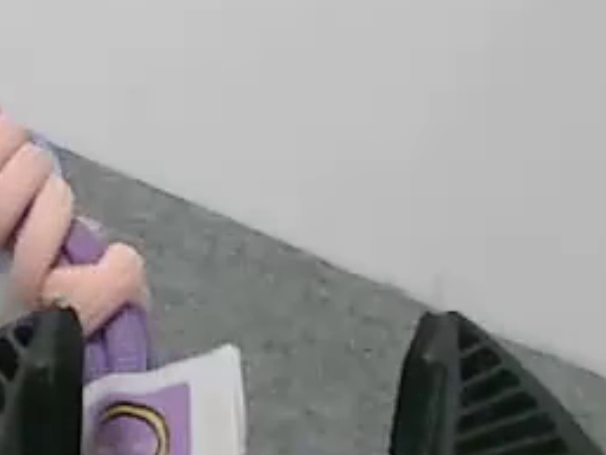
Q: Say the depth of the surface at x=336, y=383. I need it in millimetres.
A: It's about 482 mm away.
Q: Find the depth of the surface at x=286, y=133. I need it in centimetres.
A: Somewhere near 54.3 cm.
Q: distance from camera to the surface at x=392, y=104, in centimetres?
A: About 52.3 cm.
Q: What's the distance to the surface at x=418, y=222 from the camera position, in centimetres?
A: Roughly 54.5 cm from the viewpoint.
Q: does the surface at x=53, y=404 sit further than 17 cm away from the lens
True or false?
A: False
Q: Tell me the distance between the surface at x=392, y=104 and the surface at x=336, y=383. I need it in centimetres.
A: That's roughly 13.7 cm.
